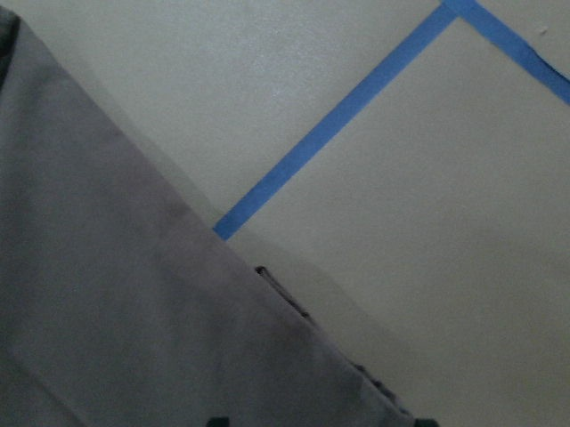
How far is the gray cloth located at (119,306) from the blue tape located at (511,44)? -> approximately 21.8cm
